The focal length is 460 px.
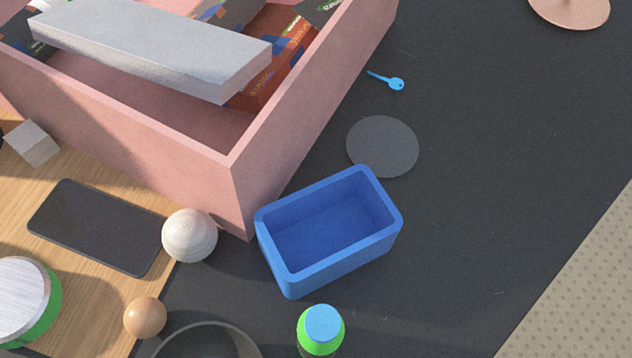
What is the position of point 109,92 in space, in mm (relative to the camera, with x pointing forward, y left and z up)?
(602, 268, 113)

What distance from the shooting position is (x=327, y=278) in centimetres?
47.9

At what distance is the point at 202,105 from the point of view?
1.960ft

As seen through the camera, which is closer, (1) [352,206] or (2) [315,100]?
(2) [315,100]

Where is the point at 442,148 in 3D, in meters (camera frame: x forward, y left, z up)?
(0.584, -0.159, 0.039)

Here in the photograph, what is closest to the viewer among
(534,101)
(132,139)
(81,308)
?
(132,139)

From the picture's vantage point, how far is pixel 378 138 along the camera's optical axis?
583mm

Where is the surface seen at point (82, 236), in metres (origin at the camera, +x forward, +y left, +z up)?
(0.501, 0.252, -0.062)

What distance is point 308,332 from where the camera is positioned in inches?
14.87

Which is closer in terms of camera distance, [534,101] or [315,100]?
[315,100]

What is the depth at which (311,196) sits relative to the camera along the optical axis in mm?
482

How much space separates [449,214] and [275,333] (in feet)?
0.786

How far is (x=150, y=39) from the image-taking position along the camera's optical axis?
0.480 meters

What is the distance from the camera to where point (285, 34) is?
58.7cm

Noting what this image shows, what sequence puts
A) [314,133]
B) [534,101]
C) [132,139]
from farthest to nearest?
[534,101] > [314,133] > [132,139]

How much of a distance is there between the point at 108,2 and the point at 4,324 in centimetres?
35.6

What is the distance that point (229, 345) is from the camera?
45.2 cm

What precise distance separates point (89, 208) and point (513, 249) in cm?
47.8

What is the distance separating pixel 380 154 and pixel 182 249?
0.854 feet

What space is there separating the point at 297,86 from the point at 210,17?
19.9cm

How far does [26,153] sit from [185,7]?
0.304 meters

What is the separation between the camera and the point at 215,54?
0.471 metres

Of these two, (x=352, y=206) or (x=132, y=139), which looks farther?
(x=352, y=206)
